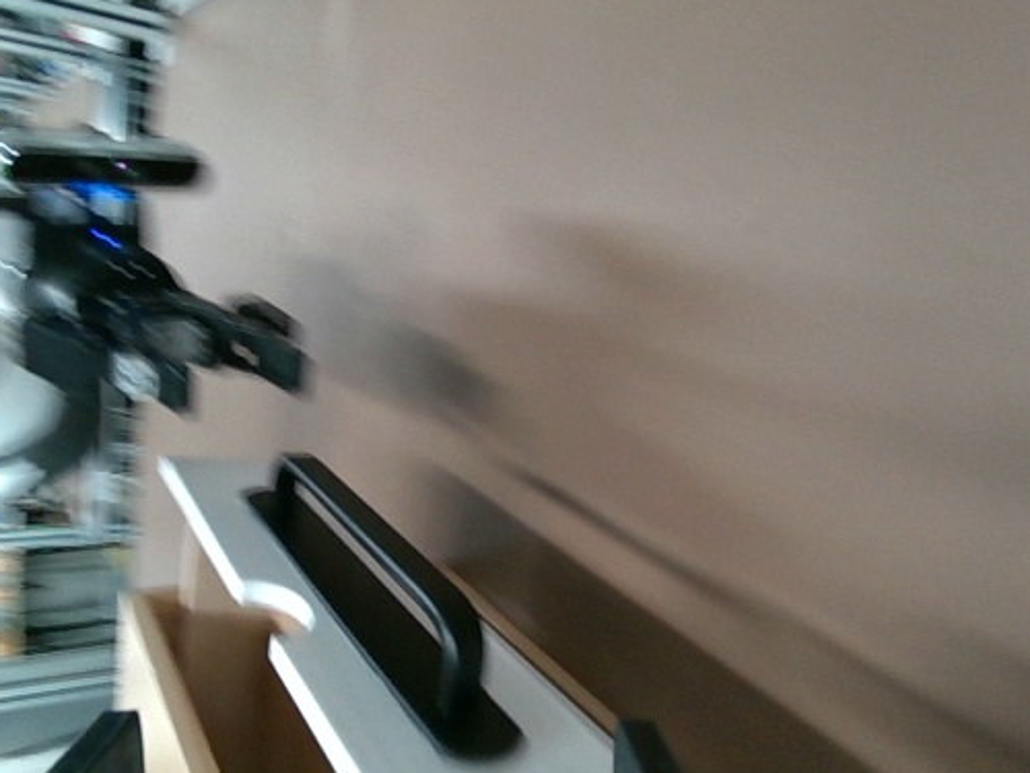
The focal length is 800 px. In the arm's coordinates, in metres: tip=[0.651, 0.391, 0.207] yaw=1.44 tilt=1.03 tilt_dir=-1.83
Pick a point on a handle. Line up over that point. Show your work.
Handle: pixel (462, 718)
Going straight down, the gripper lands at: (915, 609)
Offset right in the image ≈ -0.057 m
Offset up in the image ≈ -0.025 m
Image right, in the arm's axes = (cos(yaw), sin(yaw)) = (cos(1.44), sin(1.44)) = (0.130, 0.991)
Image up, in the arm's axes = (-sin(yaw), cos(yaw)) = (-0.991, 0.130)
Move = offset right × image right + offset up × image up = -0.057 × (0.130, 0.991) + (-0.025) × (-0.991, 0.130) = (0.017, -0.060) m
New position = tip + move = (0.651, 0.391) + (0.017, -0.060) = (0.668, 0.331) m
Length of the move = √(0.017² + (-0.060)²) = 0.062 m
Lined up to begin with (within 0.02 m)? 0.062 ≥ 0.02, so no
